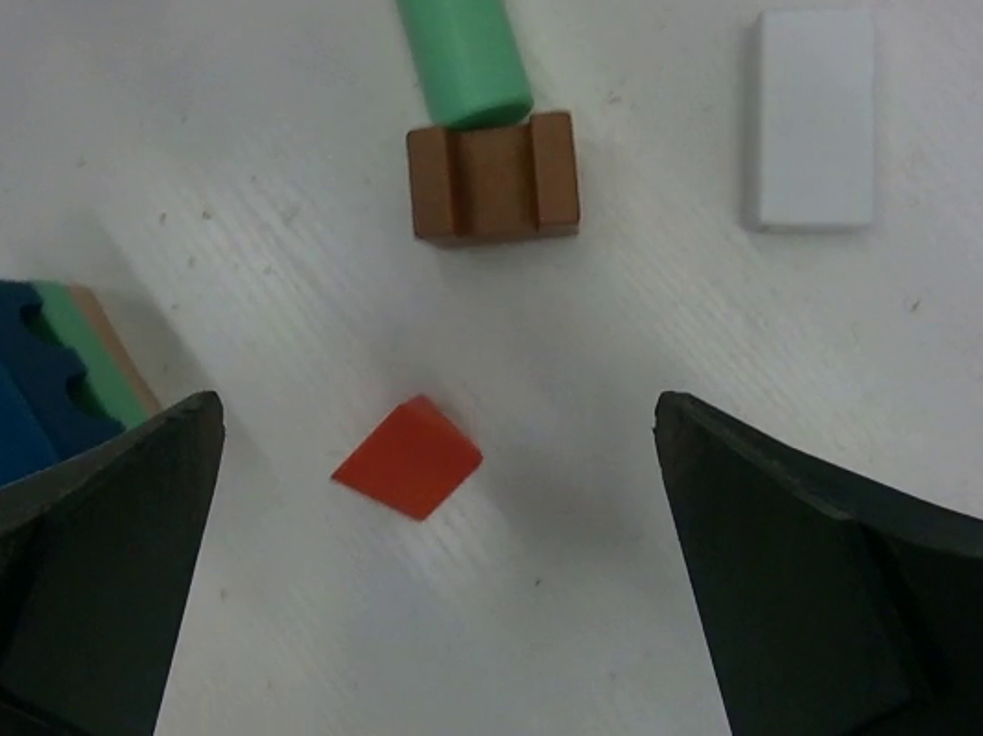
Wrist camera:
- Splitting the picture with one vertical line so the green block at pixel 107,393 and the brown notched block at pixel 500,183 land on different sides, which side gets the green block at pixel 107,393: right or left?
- Left
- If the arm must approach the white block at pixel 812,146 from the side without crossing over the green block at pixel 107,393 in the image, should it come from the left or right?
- Right
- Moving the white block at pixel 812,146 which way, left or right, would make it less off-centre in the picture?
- Left
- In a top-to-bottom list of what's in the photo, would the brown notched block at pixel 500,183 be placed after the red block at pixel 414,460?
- No
